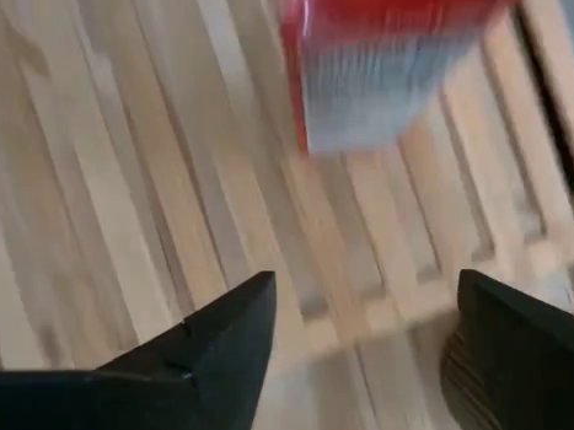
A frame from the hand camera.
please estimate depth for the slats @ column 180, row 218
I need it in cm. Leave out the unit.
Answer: 18.0
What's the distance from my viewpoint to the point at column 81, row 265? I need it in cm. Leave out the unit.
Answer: 18.0
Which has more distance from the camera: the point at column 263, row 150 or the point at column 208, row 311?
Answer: point at column 263, row 150
